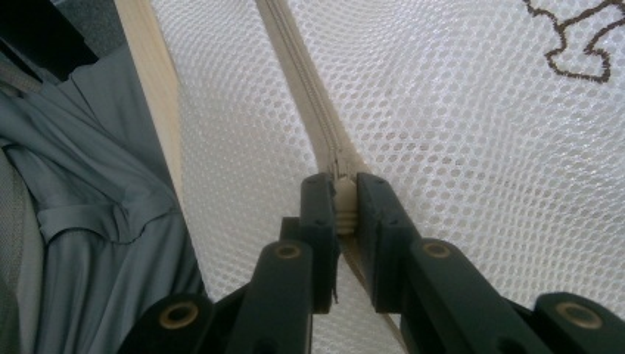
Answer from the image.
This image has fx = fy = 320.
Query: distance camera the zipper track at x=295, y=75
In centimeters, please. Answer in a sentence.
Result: The distance from the camera to the zipper track at x=295, y=75 is 11.6 cm.
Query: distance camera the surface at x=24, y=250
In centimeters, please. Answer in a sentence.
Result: The distance from the camera to the surface at x=24, y=250 is 18.7 cm.
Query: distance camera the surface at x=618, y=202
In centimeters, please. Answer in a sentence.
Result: The distance from the camera to the surface at x=618, y=202 is 12.6 cm.
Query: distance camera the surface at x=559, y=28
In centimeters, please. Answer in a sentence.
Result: The distance from the camera to the surface at x=559, y=28 is 11.5 cm.
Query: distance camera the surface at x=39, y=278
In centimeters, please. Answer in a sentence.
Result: The distance from the camera to the surface at x=39, y=278 is 18.5 cm.
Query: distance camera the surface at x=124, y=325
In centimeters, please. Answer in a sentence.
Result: The distance from the camera to the surface at x=124, y=325 is 19.2 cm.
